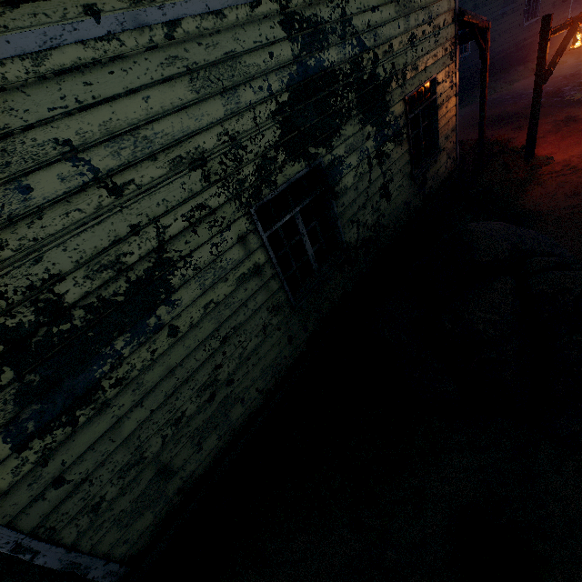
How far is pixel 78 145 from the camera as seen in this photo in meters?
2.06

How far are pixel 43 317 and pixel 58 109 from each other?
144 centimetres

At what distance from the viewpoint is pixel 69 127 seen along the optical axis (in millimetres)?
2021

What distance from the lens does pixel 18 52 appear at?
177 centimetres

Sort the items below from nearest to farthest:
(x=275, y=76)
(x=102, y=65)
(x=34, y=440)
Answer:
(x=102, y=65) < (x=34, y=440) < (x=275, y=76)

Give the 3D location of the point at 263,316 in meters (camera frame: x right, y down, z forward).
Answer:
(-0.35, 0.33, 3.69)

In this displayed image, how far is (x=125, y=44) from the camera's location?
2148mm

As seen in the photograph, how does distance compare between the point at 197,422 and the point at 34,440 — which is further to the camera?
the point at 197,422

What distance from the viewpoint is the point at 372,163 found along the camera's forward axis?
4801 millimetres

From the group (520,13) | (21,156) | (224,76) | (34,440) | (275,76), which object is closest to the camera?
(21,156)

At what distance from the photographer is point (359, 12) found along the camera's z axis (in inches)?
153

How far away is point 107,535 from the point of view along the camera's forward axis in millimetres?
2787

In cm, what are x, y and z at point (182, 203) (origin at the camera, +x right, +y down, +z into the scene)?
(-101, -81, 269)

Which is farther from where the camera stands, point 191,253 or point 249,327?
point 249,327

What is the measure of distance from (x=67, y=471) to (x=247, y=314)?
2112mm

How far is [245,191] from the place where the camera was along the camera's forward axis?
10.4 feet

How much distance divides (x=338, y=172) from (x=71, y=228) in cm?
336

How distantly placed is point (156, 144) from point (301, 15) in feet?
7.72

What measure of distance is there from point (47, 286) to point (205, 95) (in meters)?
2.08

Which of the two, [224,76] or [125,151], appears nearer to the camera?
[125,151]

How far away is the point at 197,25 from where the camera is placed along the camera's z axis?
248cm

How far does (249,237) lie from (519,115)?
14.2 m

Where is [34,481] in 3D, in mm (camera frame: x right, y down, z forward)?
(-2004, 1486, 2270)
